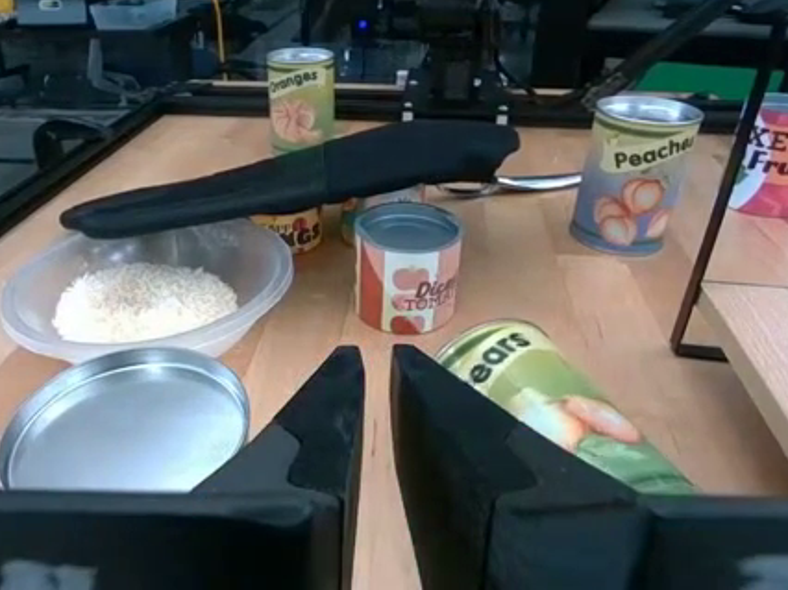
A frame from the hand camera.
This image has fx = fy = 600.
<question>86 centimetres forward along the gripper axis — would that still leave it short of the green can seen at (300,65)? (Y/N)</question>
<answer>N.</answer>
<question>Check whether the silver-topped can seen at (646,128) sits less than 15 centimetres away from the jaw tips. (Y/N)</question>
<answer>N.</answer>
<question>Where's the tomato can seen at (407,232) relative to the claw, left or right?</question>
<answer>right</answer>
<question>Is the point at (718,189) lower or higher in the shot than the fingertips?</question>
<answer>Higher.</answer>
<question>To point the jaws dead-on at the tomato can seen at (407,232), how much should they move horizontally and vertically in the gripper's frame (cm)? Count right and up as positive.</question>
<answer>(4.2, -4.5)</answer>
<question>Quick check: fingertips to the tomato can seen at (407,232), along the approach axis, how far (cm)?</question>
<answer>23.5</answer>
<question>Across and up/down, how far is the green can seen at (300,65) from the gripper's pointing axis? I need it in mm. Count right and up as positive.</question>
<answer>(-24, 41)</answer>
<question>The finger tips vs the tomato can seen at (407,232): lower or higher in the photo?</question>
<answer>Lower.</answer>
